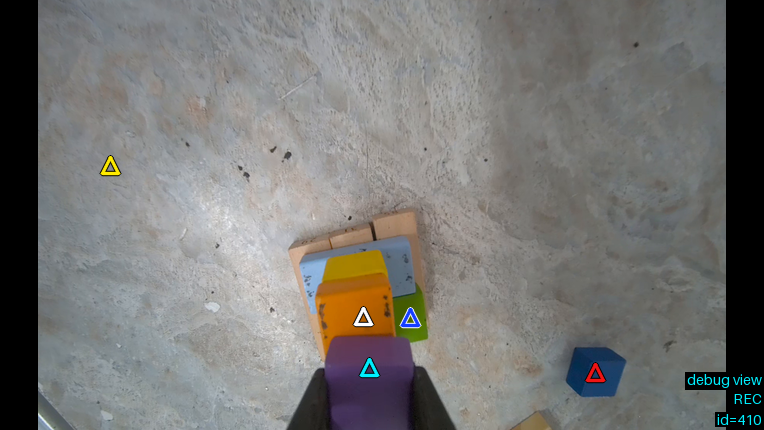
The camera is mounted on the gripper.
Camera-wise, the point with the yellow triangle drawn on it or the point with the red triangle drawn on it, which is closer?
the point with the yellow triangle drawn on it
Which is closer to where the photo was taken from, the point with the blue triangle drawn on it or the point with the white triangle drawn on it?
the point with the white triangle drawn on it
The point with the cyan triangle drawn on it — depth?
approximately 8.0 cm
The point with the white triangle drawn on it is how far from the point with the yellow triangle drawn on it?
approximately 16.3 cm
